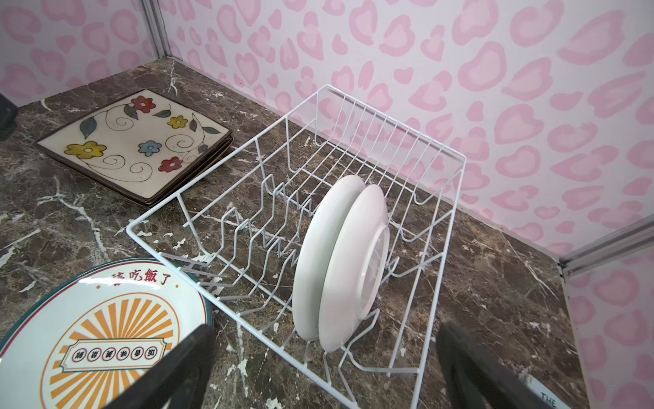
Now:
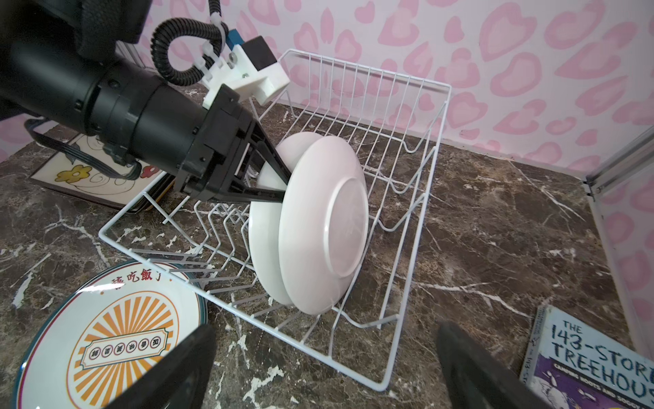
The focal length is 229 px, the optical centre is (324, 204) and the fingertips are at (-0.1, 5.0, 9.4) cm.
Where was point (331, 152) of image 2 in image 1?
[374, 201]
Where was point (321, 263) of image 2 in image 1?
[352, 304]
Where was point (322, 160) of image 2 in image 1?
[368, 207]
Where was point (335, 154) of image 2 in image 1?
[377, 204]
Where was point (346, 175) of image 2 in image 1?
[382, 223]
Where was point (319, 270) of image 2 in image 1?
[348, 311]
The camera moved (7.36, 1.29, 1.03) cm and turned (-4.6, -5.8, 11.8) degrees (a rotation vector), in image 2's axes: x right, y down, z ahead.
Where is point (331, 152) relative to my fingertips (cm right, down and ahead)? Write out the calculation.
In image 1: (374, 201)
Lens distortion: small
Corrected for the turn = (374, 201) rotated by (4.6, 5.8, -11.8) degrees = (395, 169)
Shift in x = 395 - 331 = 64 px
Pixels from centre = 395 - 324 = 71 px
Depth = (focal length * move right - pixels from centre * move ahead) / shift = (229 * 7.36 - 71 * 1.03) / 64 = (1685.44 - 73.13) / 64 = 1612.31 / 64 = 25.2 cm
Right of the camera: about 0.7 cm
Down from the camera: about -5.4 cm
Offset = (right, down, depth) - fingertips = (0.7, -5.4, 25.2) - (-0.1, 5.0, 9.4) = (0.8, -10.4, 15.8) cm
Would closing now pinch that exact spot? no
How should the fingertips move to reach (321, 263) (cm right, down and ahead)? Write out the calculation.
In image 1: (352, 304)
Lens distortion: small
Corrected for the turn = (352, 304) rotated by (4.6, 5.8, -11.8) degrees = (393, 275)
Shift in x = 393 - 321 = 72 px
Pixels from centre = 393 - 324 = 69 px
Depth = (focal length * move right - pixels from centre * move ahead) / shift = (229 * 7.36 - 69 * 1.03) / 72 = (1685.44 - 71.07) / 72 = 1614.37 / 72 = 22.4 cm
Right of the camera: about -0.3 cm
Down from the camera: about 5.4 cm
Offset = (right, down, depth) - fingertips = (-0.3, 5.4, 22.4) - (-0.1, 5.0, 9.4) = (-0.2, 0.4, 13.0) cm
Would closing now pinch that exact spot? no
